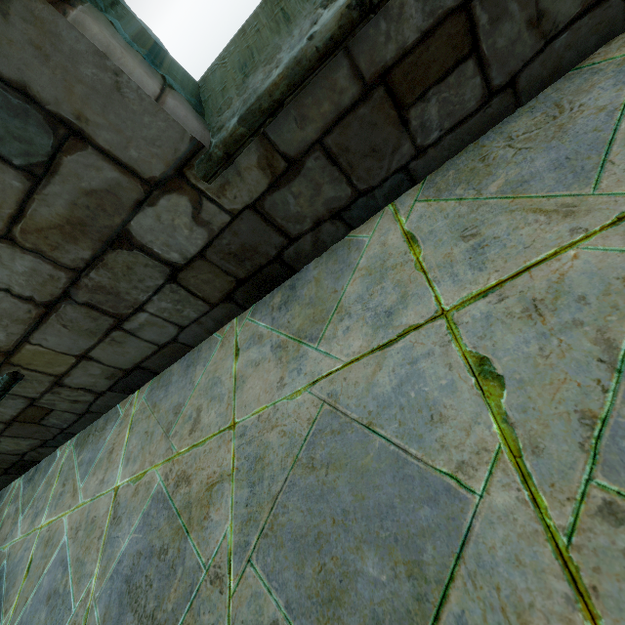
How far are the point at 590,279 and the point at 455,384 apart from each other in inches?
20.2

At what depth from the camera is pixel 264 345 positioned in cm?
181

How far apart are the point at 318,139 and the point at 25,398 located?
286 cm

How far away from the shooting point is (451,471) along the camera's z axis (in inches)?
38.1

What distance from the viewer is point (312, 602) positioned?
106 cm

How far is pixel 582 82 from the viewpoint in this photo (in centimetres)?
126

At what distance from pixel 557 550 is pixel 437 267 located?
95 cm

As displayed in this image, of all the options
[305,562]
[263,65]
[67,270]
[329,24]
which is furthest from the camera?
[67,270]

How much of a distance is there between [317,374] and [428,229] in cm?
84

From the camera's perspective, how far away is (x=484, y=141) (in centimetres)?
144

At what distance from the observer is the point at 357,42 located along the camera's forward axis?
1121 millimetres

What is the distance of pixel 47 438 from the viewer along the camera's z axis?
2.95 meters

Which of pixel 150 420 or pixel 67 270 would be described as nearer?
pixel 67 270

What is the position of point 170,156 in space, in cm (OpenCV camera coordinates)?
(-59, -64, 129)

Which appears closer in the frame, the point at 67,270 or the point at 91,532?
the point at 67,270

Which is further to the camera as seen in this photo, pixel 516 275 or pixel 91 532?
pixel 91 532

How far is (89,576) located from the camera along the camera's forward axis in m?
1.90

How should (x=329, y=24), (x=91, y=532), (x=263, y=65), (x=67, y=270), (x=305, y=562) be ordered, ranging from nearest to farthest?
(x=329, y=24)
(x=305, y=562)
(x=263, y=65)
(x=67, y=270)
(x=91, y=532)

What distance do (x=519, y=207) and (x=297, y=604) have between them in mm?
1652

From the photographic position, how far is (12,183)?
4.15 feet

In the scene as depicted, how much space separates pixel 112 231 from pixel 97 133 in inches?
17.8

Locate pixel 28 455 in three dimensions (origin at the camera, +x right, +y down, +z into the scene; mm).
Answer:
(-2876, 1450, 3168)

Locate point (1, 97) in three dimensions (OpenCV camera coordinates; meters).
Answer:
(-1.06, -0.73, 1.06)
